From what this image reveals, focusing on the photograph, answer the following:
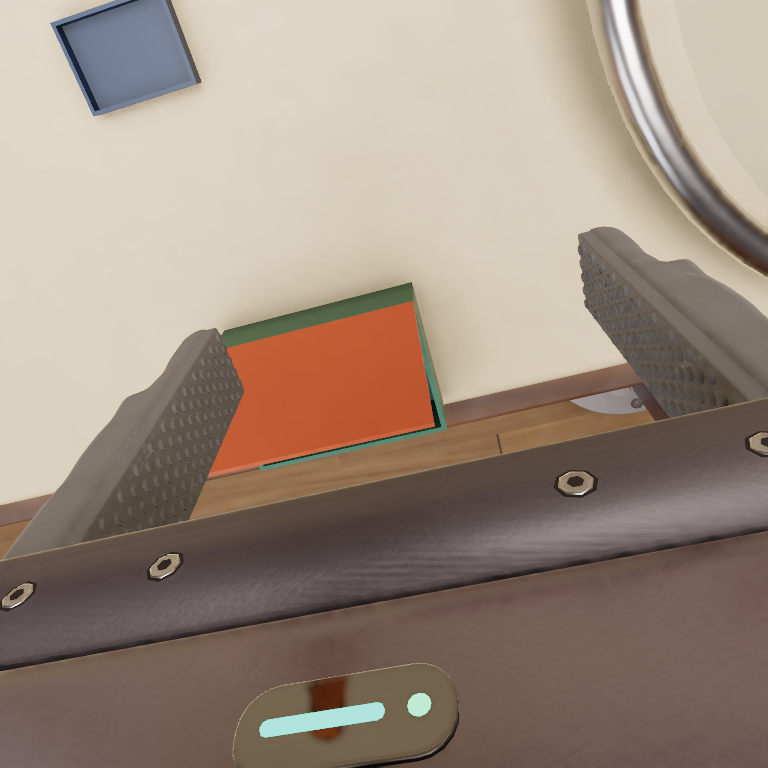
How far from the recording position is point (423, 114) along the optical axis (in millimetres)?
339

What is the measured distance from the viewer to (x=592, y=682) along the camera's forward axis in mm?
47

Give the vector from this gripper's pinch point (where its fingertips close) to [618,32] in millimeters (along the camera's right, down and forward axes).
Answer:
(101, -139, 88)

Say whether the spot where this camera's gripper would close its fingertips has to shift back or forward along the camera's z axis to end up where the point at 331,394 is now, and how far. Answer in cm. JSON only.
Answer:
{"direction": "forward", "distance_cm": 13.4}

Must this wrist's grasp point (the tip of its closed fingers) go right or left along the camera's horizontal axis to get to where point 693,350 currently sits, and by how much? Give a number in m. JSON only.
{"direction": "right", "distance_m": 0.050}

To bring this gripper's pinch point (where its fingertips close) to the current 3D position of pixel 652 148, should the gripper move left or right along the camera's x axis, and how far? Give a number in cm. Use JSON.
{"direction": "right", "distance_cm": 12.9}

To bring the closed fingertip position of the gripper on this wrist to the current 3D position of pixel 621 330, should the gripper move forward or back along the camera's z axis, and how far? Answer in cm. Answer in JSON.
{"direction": "back", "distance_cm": 3.6}

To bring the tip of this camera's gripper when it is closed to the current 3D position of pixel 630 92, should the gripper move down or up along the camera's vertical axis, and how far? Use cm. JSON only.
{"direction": "up", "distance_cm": 11.8}

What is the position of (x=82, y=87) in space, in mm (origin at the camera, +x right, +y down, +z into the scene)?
(-163, -160, 325)

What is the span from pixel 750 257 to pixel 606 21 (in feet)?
0.488

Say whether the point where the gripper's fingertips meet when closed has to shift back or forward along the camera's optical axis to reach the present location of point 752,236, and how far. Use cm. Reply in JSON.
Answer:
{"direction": "forward", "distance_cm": 13.6}

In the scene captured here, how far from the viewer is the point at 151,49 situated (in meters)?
0.322

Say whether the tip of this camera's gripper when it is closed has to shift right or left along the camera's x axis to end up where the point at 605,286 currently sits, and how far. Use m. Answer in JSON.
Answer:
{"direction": "right", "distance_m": 0.052}

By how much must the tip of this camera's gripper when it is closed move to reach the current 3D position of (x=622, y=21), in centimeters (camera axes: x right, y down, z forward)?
(10.2, -14.2, 8.5)

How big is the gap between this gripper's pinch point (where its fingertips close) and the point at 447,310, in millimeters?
216

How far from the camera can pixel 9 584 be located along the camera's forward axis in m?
0.080

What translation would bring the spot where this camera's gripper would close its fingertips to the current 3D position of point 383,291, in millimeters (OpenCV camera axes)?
(-5, -39, 201)

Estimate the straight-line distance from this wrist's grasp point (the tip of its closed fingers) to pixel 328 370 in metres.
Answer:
0.151
